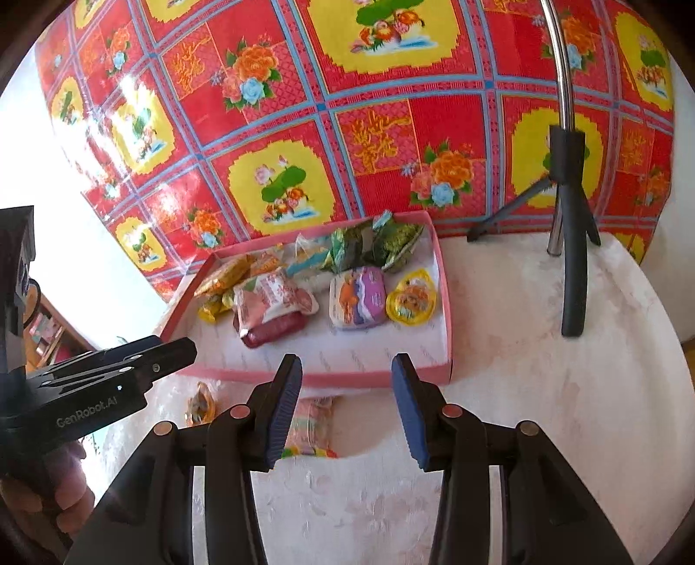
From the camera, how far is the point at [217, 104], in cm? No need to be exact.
19 centimetres
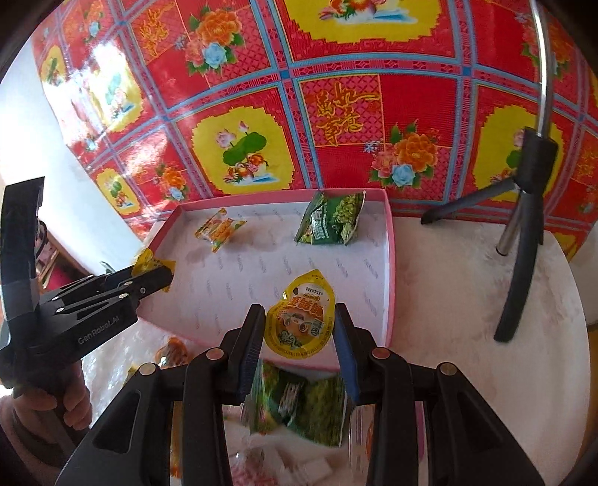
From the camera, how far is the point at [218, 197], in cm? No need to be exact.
28 centimetres
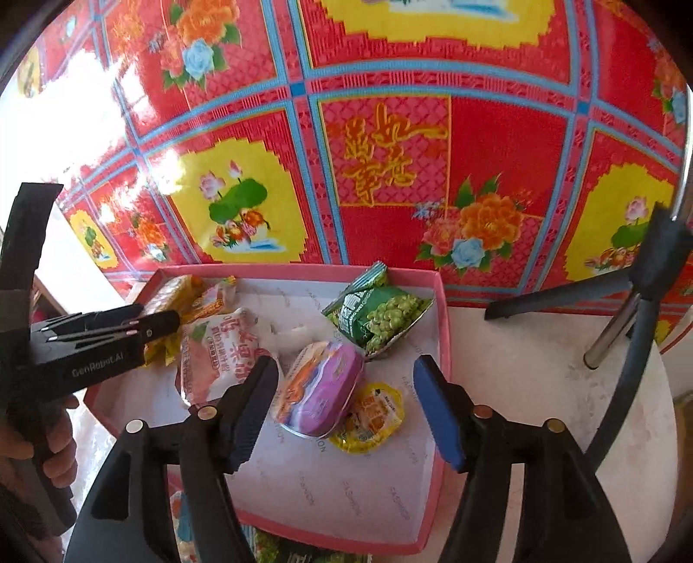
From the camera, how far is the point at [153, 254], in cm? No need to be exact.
24 centimetres
